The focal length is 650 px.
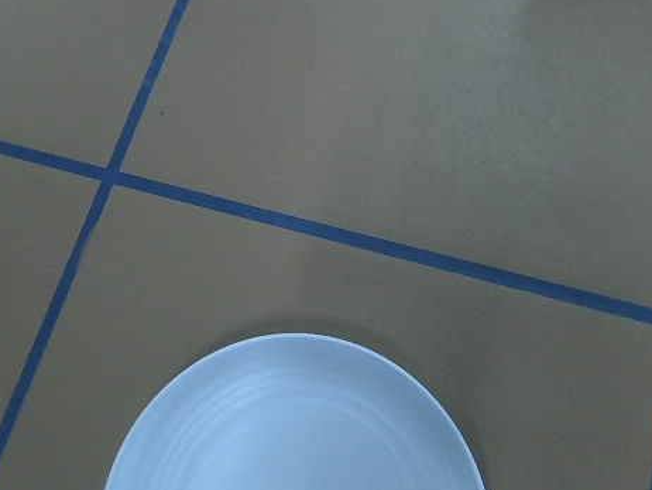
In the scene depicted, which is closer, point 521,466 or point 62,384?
point 521,466

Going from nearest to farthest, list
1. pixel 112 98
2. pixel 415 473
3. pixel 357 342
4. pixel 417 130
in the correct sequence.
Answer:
pixel 415 473
pixel 357 342
pixel 417 130
pixel 112 98

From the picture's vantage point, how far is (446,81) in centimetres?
46.7

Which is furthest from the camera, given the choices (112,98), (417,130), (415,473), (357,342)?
(112,98)

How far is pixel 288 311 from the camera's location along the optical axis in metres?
0.44

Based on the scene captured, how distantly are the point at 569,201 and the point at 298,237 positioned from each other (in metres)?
0.18

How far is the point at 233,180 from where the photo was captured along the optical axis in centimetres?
46.9

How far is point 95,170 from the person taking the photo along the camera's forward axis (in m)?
0.48

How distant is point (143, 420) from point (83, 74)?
0.888 ft

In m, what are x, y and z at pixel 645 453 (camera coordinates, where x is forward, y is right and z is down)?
(0.395, 0.191, 0.125)

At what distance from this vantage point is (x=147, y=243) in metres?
0.47

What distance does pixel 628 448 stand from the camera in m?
0.40

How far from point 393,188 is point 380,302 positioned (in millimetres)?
80

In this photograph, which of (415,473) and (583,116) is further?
(583,116)

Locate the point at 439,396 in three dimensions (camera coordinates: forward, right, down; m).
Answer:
(0.418, 0.072, 0.096)

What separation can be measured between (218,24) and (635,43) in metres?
0.31

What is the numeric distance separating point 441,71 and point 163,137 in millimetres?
211

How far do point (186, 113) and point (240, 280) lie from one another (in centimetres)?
13.6

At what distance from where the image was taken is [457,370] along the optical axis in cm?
42.0

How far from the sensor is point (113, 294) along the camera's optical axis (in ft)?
1.50

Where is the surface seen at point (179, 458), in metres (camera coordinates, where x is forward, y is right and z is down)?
(0.415, -0.091, 0.133)

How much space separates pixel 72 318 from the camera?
1.502ft

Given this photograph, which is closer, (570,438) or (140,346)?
(570,438)
